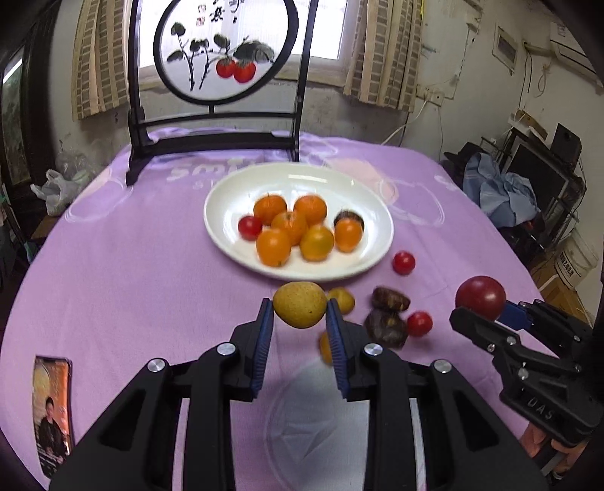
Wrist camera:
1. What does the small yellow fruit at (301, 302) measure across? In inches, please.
1
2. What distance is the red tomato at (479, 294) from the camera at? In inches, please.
4
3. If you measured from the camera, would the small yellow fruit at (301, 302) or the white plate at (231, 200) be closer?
small yellow fruit
